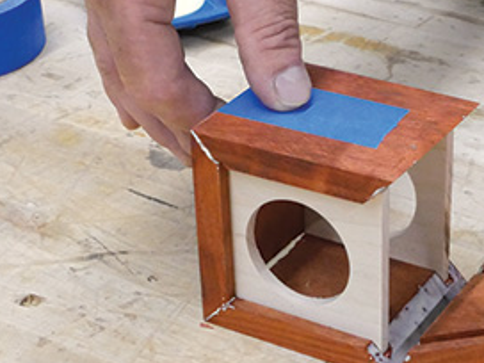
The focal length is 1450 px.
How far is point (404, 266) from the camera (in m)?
0.566
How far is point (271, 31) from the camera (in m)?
0.542
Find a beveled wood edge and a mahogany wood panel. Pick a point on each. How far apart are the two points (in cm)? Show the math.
Beveled wood edge: at (212, 230), depth ≈ 52.7 cm
Mahogany wood panel: at (330, 152), depth ≈ 49.6 cm
Gap in the image plane ≈ 5.2 cm
Depth gap = 52.7 - 49.6 = 3.1 cm
Total distance = √(gap in the image plane² + depth gap²) = √(5.2² + 3.1²) = 6.1 cm
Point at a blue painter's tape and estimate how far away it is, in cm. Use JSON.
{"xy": [324, 116], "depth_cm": 51.8}
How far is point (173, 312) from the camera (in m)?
0.552
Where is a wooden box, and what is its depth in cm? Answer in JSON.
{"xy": [351, 244], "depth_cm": 50.7}
